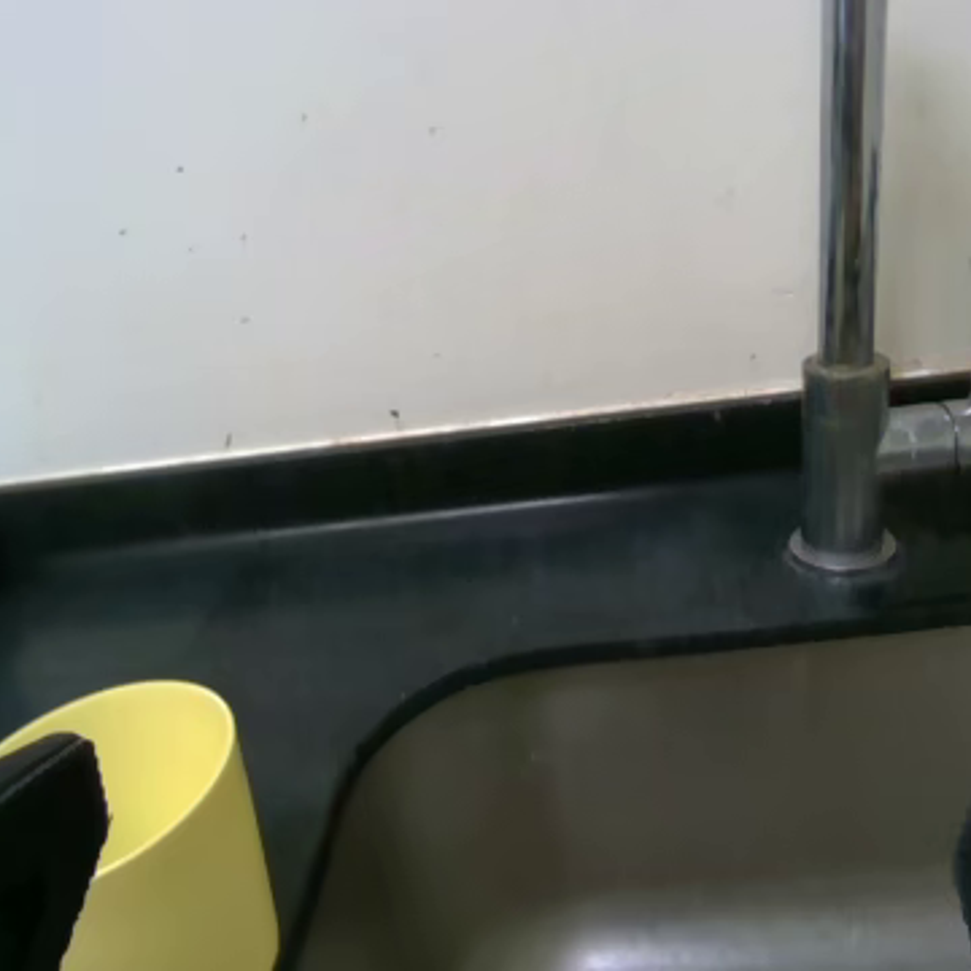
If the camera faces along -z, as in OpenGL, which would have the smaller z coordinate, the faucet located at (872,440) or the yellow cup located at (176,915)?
the faucet
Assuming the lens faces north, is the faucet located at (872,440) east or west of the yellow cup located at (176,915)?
east
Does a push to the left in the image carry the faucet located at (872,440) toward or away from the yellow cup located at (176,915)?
toward
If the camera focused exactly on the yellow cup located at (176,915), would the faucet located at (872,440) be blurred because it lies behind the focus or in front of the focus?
behind the focus
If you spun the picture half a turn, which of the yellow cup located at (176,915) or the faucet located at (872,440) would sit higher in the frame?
the yellow cup
